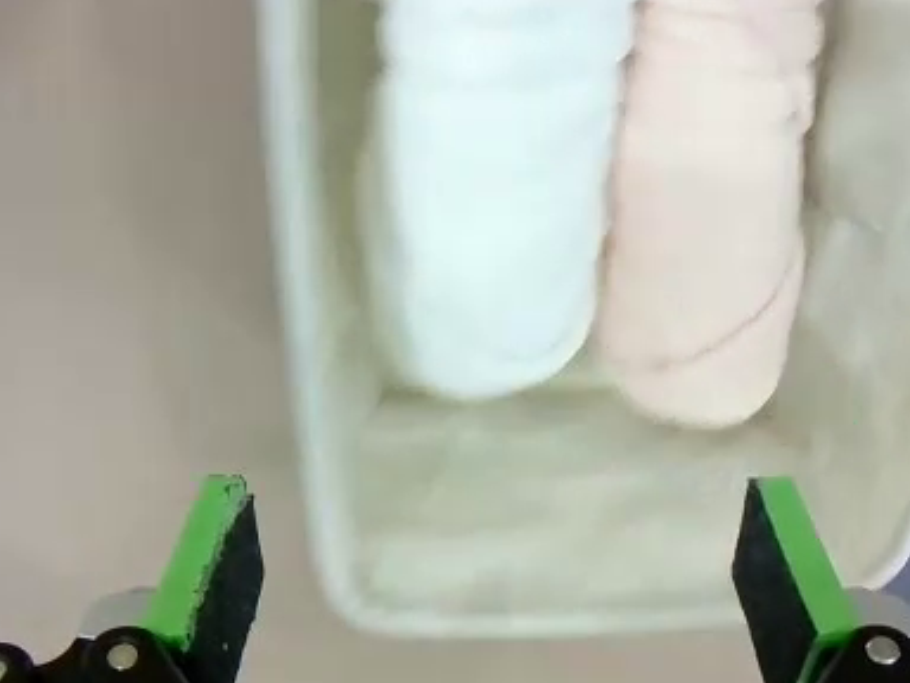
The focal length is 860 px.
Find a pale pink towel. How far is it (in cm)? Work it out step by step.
Pixel: (705, 250)
Edge pixels: (624, 119), (801, 138)
Size in pixels = sqrt((801 - 624)^2 + (138 - 119)^2) = 178 px
True size ≈ 5.6 cm
Depth = focal length * true size / size in pixels = 860 * 5.6 / 178 = 27.1 cm
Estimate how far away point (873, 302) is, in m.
0.333
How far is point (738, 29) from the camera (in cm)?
23.3
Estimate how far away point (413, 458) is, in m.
0.351
